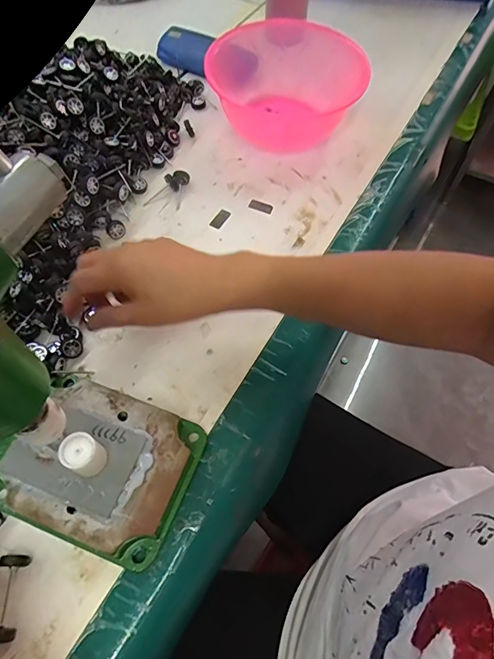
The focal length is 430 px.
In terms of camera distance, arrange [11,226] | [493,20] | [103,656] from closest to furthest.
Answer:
[11,226], [103,656], [493,20]

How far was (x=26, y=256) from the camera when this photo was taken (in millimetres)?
418

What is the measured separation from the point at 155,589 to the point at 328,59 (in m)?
0.631

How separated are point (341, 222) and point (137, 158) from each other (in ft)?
0.832

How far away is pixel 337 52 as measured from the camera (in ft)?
1.860

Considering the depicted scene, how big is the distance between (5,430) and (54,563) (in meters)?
0.193

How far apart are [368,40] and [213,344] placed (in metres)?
0.760

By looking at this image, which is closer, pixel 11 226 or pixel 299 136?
pixel 11 226

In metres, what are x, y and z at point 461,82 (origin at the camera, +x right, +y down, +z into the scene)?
(0.333, -0.382, 0.668)

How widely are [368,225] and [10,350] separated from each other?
1.366 ft

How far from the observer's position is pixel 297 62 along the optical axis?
0.599 meters

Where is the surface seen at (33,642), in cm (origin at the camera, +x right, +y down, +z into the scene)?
(-15.0, 22.0, 30.3)

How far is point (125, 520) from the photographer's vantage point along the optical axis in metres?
0.315

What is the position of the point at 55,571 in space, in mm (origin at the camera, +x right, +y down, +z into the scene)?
(-144, 183, 325)

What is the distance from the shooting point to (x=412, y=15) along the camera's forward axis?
785mm

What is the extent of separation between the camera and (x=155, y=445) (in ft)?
1.119

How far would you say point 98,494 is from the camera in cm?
31.3

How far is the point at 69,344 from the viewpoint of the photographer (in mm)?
402

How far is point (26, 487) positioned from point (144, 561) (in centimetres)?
10.5

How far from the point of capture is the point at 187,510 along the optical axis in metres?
0.348

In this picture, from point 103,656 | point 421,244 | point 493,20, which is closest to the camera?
point 103,656

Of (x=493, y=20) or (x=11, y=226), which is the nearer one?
(x=11, y=226)

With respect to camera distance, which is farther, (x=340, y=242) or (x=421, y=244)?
(x=421, y=244)
